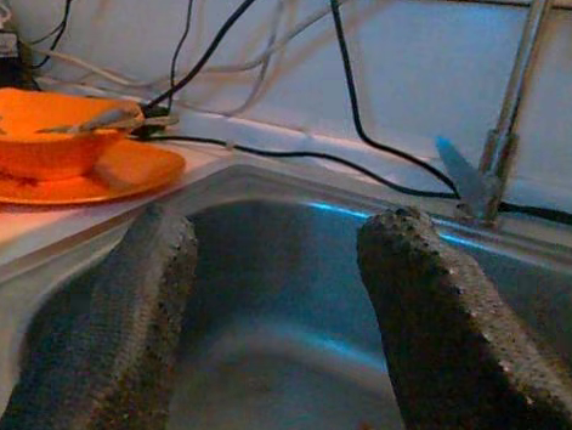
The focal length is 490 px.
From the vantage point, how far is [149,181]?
453 mm

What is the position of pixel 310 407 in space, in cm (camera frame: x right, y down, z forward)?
(2.2, 18.6, 48.3)

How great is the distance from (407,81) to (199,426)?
0.39 meters

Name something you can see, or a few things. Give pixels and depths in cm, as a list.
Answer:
- sink basin (282, 380): 50.5 cm

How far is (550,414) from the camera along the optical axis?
0.06m

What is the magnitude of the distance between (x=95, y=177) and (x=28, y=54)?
0.40 m

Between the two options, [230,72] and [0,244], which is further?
[230,72]

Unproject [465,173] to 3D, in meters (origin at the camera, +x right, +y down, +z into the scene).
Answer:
(0.160, -0.038, 0.449)

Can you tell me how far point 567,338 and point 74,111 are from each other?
527 millimetres

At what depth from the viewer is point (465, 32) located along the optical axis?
1.549 ft

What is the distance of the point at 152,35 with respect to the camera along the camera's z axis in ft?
2.01

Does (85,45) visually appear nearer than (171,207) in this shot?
No

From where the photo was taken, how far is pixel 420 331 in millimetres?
80

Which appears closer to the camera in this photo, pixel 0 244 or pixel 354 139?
pixel 0 244

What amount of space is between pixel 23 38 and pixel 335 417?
2.305 feet

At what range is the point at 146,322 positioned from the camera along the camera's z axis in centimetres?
6.6

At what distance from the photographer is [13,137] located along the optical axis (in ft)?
1.23

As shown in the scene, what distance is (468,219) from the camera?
0.48 m
